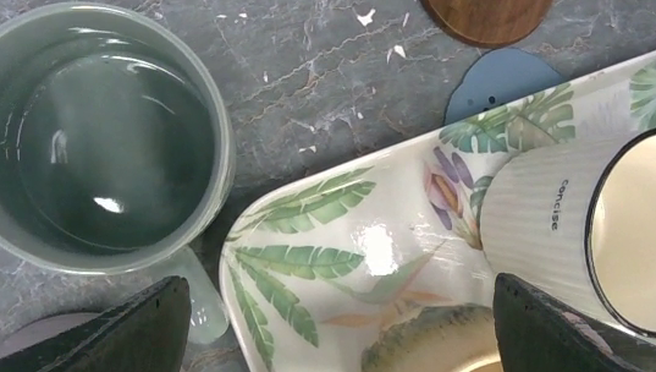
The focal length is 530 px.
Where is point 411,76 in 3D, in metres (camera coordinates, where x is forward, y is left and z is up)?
(0.295, -0.046, 0.060)

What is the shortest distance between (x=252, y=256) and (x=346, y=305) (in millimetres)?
57

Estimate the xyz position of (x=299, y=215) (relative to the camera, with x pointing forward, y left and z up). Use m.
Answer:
(0.277, 0.014, -0.016)

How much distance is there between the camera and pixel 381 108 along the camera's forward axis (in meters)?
0.291

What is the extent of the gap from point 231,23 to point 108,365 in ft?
0.687

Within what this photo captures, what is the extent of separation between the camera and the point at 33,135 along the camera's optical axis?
0.818 feet

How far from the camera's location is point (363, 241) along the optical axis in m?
0.284

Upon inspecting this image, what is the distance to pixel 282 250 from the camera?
27.5 cm

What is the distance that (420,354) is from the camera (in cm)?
21.7

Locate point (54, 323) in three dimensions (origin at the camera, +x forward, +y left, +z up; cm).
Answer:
(24.5, 12.7, -6.4)

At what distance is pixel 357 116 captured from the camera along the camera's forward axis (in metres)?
0.288

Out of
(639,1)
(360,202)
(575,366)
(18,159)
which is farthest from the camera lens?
(639,1)

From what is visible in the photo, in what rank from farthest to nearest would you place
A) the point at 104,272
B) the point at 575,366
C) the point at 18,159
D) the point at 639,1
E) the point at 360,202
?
the point at 639,1, the point at 360,202, the point at 18,159, the point at 104,272, the point at 575,366

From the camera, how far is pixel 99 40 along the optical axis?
0.245 metres

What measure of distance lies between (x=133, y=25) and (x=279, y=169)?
0.111m

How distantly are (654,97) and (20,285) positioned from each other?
37.3cm

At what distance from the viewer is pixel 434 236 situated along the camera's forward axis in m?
0.293

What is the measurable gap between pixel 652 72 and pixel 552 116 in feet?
0.259

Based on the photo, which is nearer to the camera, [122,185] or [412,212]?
[122,185]

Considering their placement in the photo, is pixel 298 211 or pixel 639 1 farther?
pixel 639 1

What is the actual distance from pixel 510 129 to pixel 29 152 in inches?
9.80

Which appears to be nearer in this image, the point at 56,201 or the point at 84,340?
the point at 84,340

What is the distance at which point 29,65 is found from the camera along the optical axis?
20.3cm
